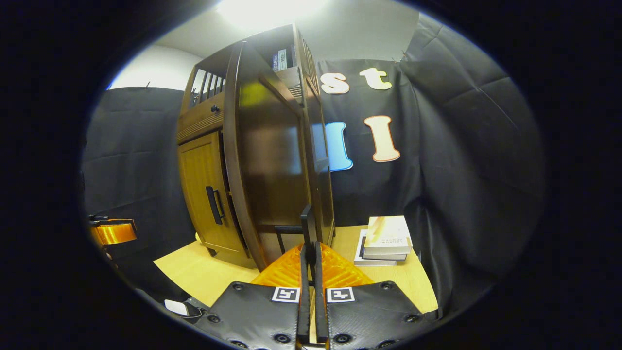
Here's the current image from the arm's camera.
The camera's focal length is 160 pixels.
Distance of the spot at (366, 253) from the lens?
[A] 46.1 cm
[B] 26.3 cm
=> A
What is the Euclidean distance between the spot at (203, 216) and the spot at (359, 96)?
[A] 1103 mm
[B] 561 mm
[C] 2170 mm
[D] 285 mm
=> A
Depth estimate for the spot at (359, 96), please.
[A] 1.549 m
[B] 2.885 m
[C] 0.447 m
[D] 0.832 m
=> D
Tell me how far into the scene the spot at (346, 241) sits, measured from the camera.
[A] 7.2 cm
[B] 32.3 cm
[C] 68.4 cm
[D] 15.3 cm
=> C
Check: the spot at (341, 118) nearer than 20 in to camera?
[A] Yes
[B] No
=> B
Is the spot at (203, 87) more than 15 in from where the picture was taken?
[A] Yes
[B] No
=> A
